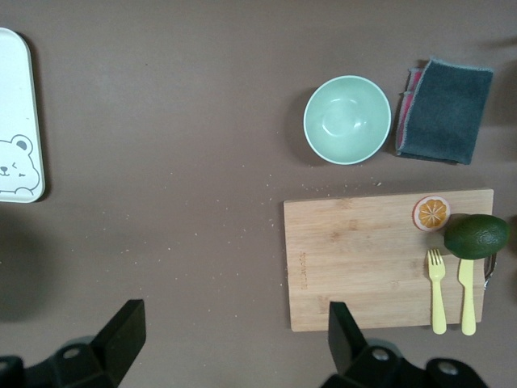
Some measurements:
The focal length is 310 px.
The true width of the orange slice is 6.2 cm.
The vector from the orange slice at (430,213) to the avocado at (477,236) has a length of 7.0 cm.
